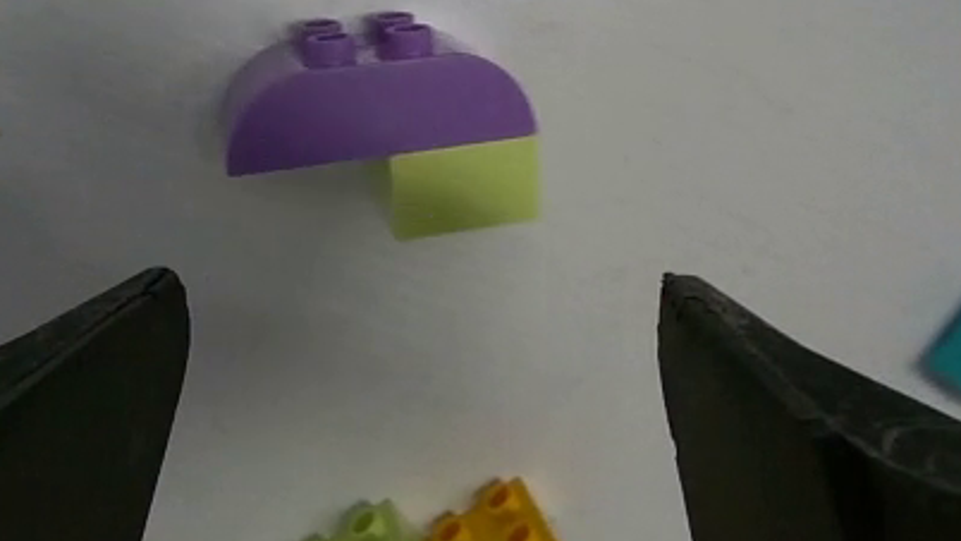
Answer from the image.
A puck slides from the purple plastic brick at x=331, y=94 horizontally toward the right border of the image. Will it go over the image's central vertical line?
yes
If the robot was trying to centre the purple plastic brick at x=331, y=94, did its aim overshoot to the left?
no
